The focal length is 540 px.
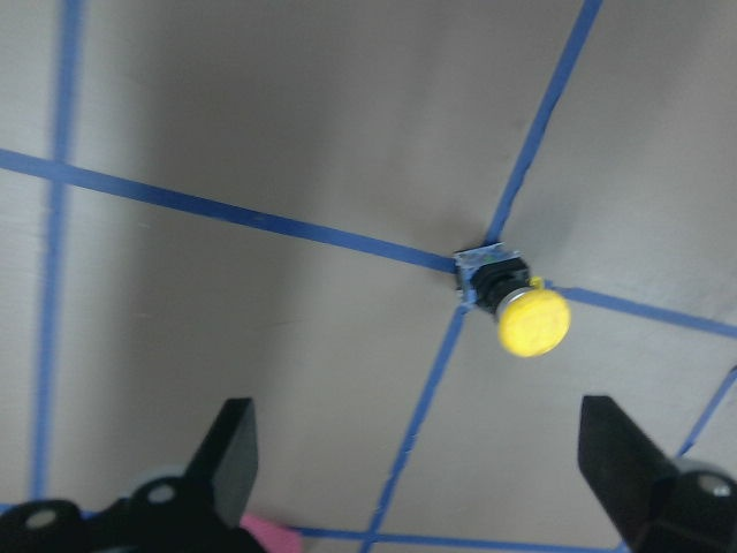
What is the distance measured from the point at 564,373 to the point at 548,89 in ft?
0.662

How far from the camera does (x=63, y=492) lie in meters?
0.356

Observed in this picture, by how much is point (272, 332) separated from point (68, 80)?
0.169 meters

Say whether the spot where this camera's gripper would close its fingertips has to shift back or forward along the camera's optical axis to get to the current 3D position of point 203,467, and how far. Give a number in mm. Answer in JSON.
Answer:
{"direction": "back", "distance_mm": 50}

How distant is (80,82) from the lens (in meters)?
0.252

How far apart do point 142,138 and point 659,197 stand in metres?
0.302

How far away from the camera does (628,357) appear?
39.4cm

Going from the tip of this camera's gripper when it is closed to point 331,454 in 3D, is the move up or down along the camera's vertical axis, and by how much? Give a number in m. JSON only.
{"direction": "down", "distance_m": 0.089}

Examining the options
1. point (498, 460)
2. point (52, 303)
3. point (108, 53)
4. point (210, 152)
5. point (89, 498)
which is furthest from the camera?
point (498, 460)

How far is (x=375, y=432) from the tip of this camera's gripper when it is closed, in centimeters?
23.4

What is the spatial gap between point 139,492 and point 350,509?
0.345 meters

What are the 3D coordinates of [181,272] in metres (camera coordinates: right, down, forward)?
(-0.110, -0.001, 0.303)

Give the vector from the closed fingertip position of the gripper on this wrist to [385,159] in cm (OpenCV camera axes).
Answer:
(-0.7, -10.2, 13.6)

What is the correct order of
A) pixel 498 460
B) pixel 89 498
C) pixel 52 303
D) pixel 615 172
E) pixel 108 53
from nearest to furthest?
pixel 108 53, pixel 52 303, pixel 615 172, pixel 89 498, pixel 498 460

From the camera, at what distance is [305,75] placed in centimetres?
26.8

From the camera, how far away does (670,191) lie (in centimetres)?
33.7

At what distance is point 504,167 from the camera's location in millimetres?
309

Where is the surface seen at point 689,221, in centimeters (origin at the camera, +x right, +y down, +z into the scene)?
(20.2, -3.4, 34.9)

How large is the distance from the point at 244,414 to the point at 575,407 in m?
0.335

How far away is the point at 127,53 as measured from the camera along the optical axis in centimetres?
25.0

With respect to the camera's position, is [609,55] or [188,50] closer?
[188,50]

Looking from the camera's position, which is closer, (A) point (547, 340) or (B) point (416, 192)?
(A) point (547, 340)

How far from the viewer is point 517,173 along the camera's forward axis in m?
0.313

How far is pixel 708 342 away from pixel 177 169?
0.386m

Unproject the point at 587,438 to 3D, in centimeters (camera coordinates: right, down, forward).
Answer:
(5.4, 4.2, 13.7)

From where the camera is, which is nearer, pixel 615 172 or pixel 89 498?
pixel 615 172

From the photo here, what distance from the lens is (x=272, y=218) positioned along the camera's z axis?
0.979 feet
